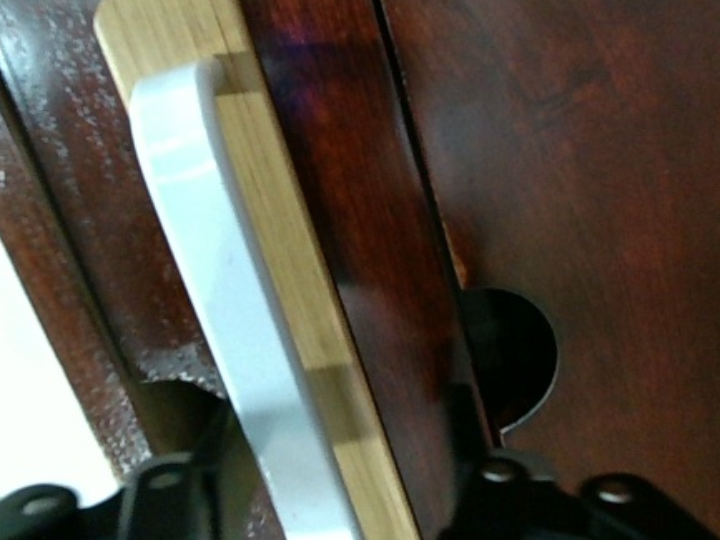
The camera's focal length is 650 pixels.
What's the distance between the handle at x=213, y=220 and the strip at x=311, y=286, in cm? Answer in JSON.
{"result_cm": 4}
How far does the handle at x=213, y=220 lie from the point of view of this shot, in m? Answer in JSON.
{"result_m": 0.11}
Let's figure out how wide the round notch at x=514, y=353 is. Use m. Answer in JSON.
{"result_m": 0.02}
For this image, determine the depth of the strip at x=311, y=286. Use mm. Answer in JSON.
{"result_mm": 146}
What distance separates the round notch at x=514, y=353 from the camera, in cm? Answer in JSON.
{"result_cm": 16}
